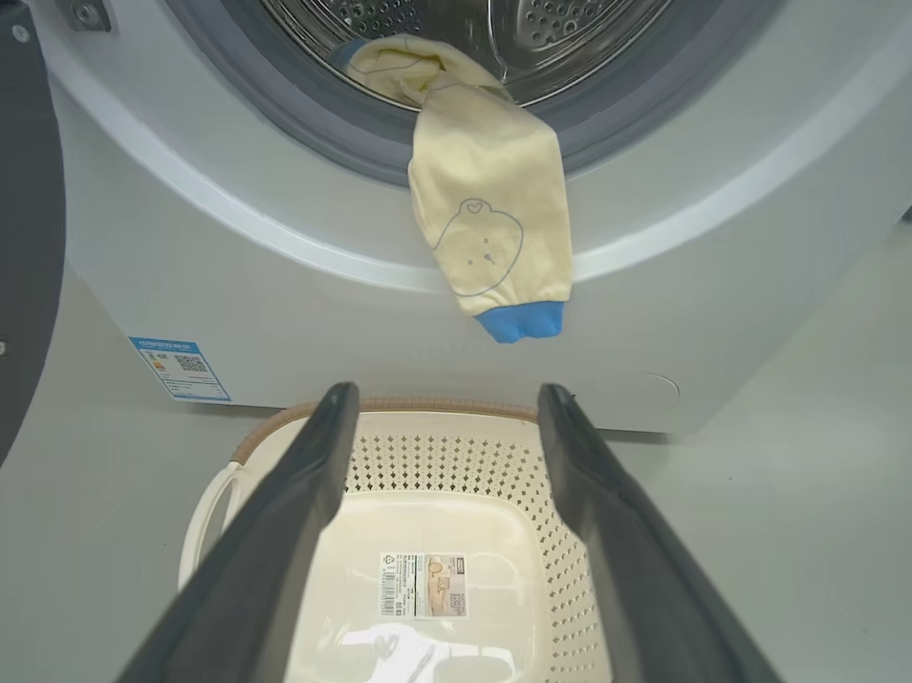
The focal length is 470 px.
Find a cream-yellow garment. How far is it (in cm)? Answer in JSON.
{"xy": [488, 184], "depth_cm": 28.8}
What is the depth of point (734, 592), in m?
0.429
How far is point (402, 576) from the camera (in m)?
0.428
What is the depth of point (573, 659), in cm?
33.9
